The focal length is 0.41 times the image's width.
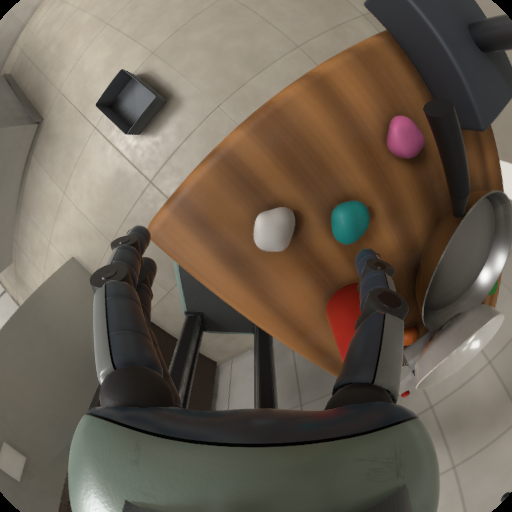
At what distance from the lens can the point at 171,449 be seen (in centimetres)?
2.0

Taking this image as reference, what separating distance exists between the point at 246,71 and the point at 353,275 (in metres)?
0.998

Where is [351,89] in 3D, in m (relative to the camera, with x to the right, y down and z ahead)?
(0.072, -0.125, 0.111)

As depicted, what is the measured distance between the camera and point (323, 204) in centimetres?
15.8

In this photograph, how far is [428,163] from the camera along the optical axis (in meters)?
0.134

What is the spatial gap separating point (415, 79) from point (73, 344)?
1.563 metres

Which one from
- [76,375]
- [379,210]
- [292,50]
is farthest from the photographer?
[76,375]

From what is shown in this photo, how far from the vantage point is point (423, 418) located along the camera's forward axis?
45.0 centimetres

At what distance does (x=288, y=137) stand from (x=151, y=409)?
0.161 m

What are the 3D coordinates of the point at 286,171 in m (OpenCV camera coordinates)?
(0.023, -0.062, 0.145)

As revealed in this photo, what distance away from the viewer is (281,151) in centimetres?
13.8

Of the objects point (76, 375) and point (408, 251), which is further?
point (76, 375)

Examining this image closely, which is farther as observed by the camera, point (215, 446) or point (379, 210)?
point (379, 210)

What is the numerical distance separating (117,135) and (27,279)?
1.988 meters

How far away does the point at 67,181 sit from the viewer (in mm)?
882

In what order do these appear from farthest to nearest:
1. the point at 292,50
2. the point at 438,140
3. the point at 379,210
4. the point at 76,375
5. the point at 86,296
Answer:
the point at 86,296
the point at 76,375
the point at 292,50
the point at 379,210
the point at 438,140

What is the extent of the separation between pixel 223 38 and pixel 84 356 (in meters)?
1.833

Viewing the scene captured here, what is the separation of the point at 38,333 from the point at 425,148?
5.114ft

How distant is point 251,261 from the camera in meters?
0.182

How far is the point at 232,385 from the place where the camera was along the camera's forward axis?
1.385m

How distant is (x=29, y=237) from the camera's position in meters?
1.045

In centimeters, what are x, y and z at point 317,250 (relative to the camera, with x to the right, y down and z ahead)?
(5.4, -0.5, 17.7)

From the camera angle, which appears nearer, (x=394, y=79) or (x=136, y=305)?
(x=136, y=305)
